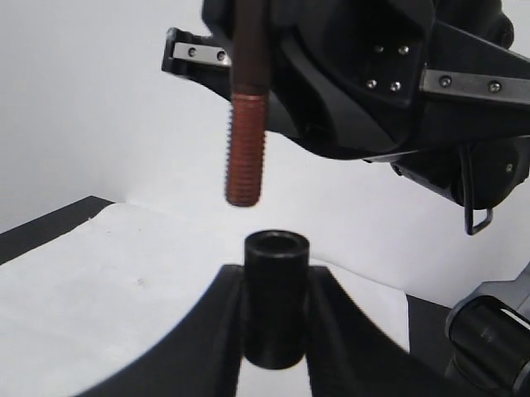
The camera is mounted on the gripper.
1. What is the real-world size of the black sleeve at its longest in cm? Just the number.
3.5
2. how wide is the black sleeve, more than 2.7 cm? Return a boolean.
False
